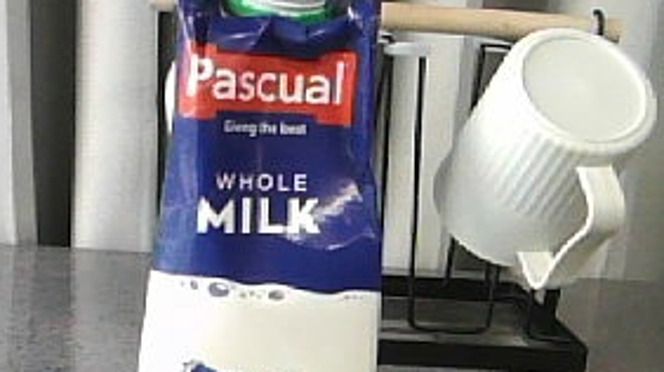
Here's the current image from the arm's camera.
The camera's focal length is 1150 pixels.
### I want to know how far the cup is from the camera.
roughly 54.1 cm

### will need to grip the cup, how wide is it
roughly 8.4 cm

